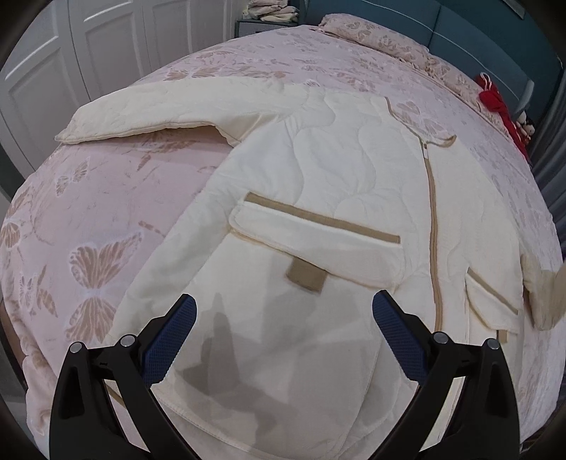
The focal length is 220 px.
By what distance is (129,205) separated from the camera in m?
0.201

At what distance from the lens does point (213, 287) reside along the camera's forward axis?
149mm

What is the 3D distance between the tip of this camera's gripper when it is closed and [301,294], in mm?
31

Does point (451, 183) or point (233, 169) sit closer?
point (233, 169)

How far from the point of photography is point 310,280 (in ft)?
0.532

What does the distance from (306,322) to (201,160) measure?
0.710ft

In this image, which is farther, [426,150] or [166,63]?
[166,63]

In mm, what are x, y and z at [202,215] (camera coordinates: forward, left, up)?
(178, 69, 12)

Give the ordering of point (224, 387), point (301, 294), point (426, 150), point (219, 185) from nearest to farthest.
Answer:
point (224, 387), point (301, 294), point (219, 185), point (426, 150)

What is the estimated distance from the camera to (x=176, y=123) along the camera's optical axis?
0.763ft

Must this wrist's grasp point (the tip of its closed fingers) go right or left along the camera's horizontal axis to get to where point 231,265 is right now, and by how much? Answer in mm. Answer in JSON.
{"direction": "left", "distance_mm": 38}

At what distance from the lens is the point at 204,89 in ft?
0.953

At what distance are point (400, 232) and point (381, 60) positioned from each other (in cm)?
96.2

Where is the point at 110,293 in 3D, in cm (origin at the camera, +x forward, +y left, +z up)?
(15.2, 16.2, -6.0)

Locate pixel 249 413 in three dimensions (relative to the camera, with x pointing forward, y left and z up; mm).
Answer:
(108, 22, -124)

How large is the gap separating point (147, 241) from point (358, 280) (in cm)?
19.9

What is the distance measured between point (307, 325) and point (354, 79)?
0.592 m

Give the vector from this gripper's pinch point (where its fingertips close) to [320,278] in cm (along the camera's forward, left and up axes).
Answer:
(3.3, -2.9, -0.2)

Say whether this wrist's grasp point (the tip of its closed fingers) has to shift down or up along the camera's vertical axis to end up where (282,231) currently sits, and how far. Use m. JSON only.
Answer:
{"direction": "up", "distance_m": 0.033}

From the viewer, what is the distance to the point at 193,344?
0.126 metres

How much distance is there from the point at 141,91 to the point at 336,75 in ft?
1.516

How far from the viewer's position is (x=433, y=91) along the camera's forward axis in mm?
622

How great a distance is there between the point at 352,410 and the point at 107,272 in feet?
0.813

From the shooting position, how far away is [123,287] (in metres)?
0.159

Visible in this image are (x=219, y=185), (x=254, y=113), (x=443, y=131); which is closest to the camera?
(x=219, y=185)

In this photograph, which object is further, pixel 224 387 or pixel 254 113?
pixel 254 113

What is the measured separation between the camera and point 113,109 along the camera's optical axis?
274 millimetres
